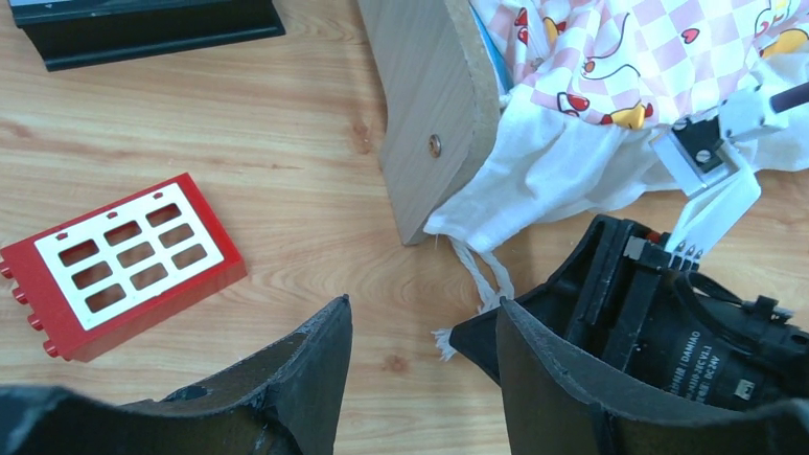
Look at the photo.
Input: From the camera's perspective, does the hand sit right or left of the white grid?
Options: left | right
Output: right
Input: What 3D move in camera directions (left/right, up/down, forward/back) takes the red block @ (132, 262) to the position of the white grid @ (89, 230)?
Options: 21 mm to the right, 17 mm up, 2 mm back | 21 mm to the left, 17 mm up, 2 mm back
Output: 21 mm to the left, 17 mm up, 2 mm back
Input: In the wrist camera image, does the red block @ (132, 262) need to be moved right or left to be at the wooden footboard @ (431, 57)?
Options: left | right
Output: right
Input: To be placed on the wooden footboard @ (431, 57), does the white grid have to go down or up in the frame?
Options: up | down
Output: up
